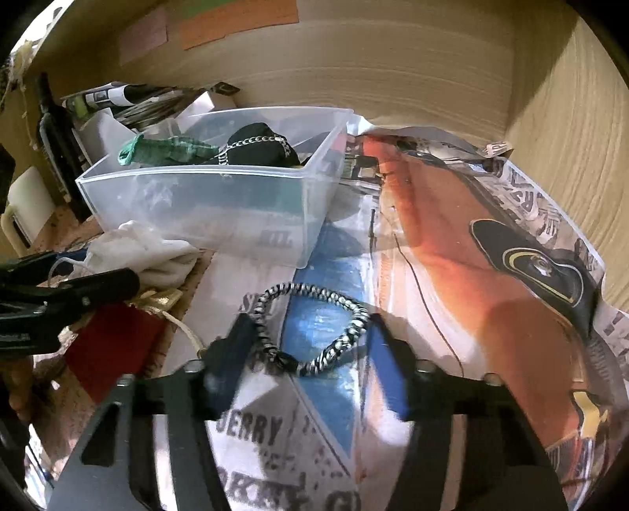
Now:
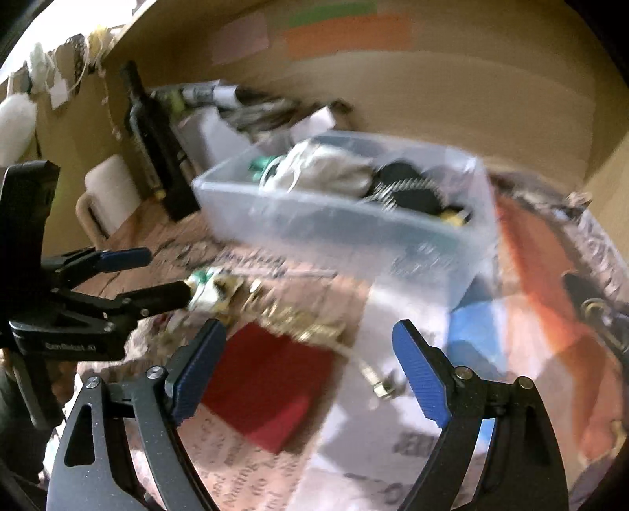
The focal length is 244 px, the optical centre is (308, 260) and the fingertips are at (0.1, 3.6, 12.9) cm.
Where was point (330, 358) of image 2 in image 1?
[164, 327]
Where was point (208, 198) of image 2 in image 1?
[89, 190]
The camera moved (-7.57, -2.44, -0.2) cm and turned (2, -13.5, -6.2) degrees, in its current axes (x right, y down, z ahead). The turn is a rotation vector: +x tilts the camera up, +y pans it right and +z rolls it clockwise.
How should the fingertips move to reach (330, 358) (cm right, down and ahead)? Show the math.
In image 1: (164, 327)
Lens distortion: too large to triangulate
Depth by eye ≈ 14.0 cm
Right of the camera ≈ 1.4 cm
Down from the camera ≈ 6.0 cm
From the fingertips = (right, down, depth) - fingertips = (1.4, 6.0, 14.0) - (0.1, 3.6, 12.9) = (1.3, 2.4, 1.1) cm
Would closing now pinch that exact spot? no
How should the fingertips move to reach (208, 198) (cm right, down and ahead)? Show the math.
In image 1: (89, 190)
Lens distortion: too large to triangulate
Depth by eye ≈ 21.5 cm
Right of the camera ≈ -9.5 cm
Down from the camera ≈ -6.0 cm
From the fingertips = (right, down, depth) - fingertips = (-9.5, -6.0, 21.5) - (0.1, 3.6, 12.9) = (-9.6, -9.6, 8.6) cm
Would closing now pinch that exact spot? no
